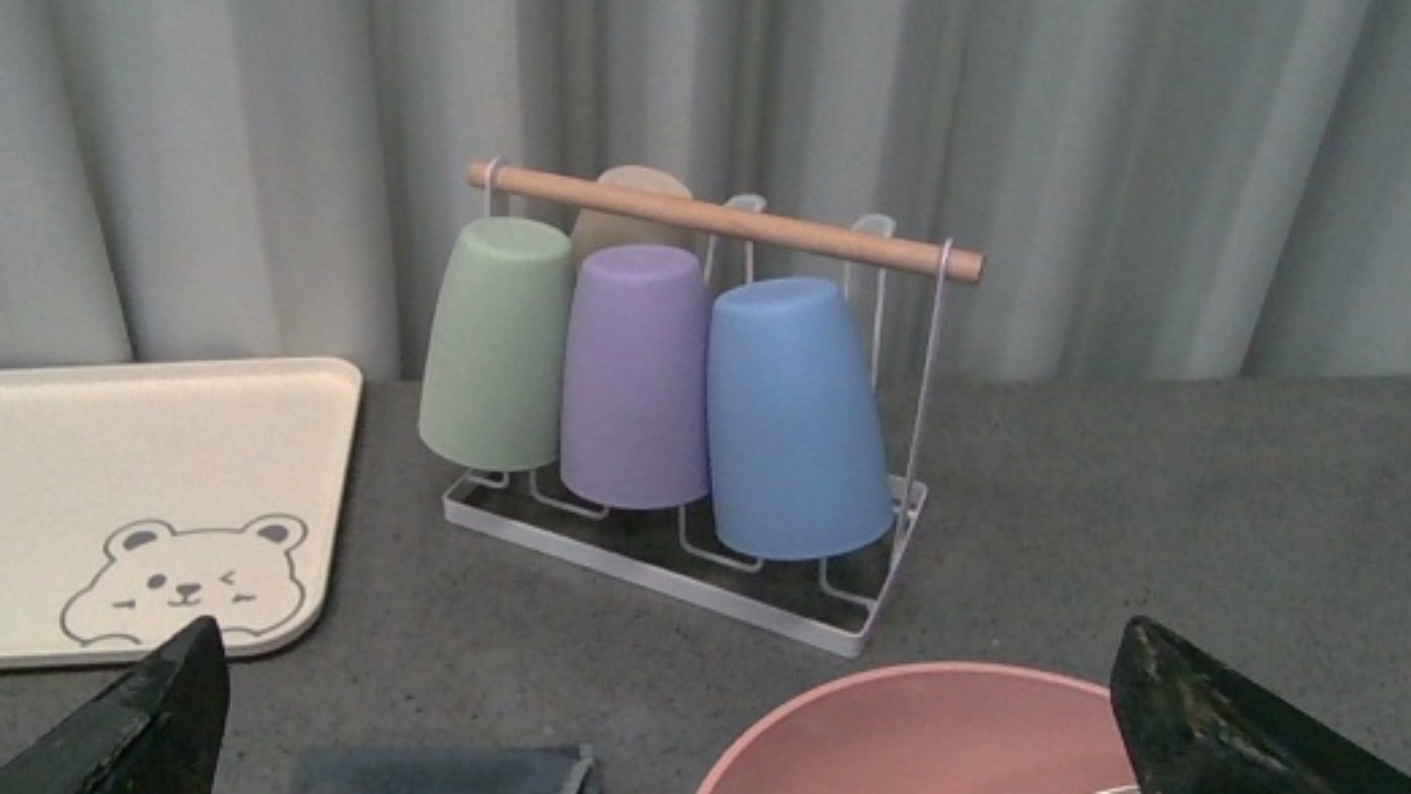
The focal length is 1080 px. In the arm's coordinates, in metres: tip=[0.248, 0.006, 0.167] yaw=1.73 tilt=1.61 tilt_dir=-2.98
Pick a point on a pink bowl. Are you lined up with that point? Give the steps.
Pink bowl: pixel (778, 781)
Spot straight below the gripper: below the image
Gap right in the image: about 0.055 m
Gap up in the image: about 0.166 m
Image right, in the arm's axes = (cos(yaw), sin(yaw)) = (cos(1.73), sin(1.73)) = (-0.159, 0.987)
Image up, in the arm's axes = (-sin(yaw), cos(yaw)) = (-0.987, -0.159)
Move = gap right * image right + gap up * image up = 0.055 * (-0.159, 0.987) + 0.166 * (-0.987, -0.159) = (-0.173, 0.028) m
Goal = tip + move = (0.248, 0.006) + (-0.173, 0.028) = (0.075, 0.034) m
Length of the move = sqrt((-0.173)^2 + 0.028^2) = 0.175 m
Lined up (within 0.02 m)? 0.175 >= 0.02, so no
